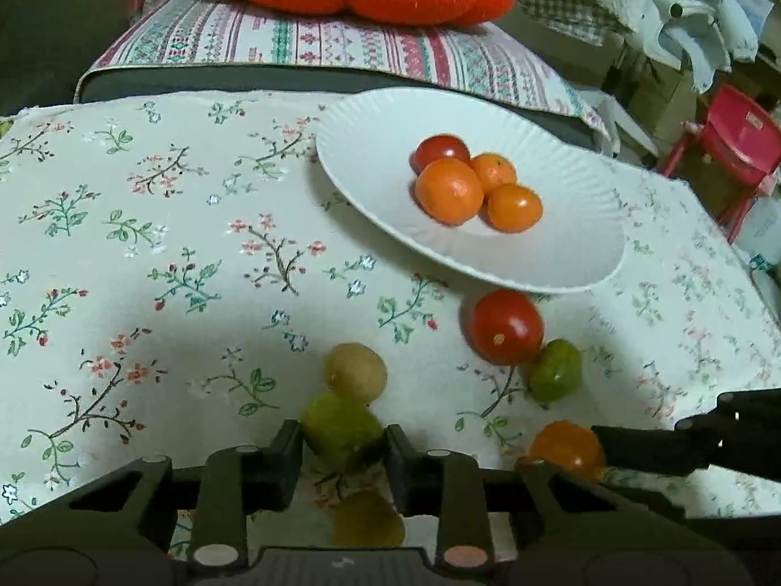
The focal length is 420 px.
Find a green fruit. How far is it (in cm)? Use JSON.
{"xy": [343, 432], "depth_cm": 14.3}
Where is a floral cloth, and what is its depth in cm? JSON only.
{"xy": [154, 271], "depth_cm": 20.8}
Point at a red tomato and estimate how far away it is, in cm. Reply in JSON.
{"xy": [507, 324], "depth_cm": 19.1}
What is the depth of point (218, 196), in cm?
24.5
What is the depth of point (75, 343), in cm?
17.9
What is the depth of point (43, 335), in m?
0.177
